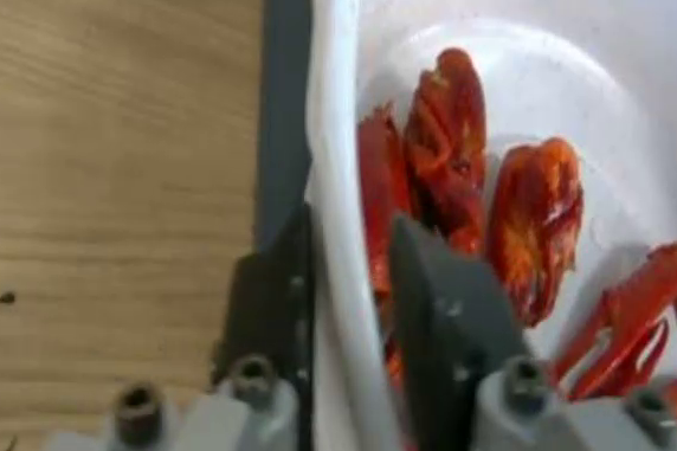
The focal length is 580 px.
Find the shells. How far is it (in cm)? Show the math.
Pixel: (537, 224)
Edges: (487, 220), (578, 239)
Size in pixels = sqrt((578 - 487)^2 + (239 - 220)^2) = 93 px
Real size: about 2.8 cm
Distance = focal length * real size / size in pixels = 580 * 2.8 / 93 = 17.5 cm
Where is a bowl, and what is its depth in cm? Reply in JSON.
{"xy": [637, 6], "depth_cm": 18.9}
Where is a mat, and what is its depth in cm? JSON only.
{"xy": [290, 6], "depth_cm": 20.1}
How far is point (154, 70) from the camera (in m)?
0.179
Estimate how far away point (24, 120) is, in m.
0.163
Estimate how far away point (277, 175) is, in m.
0.184
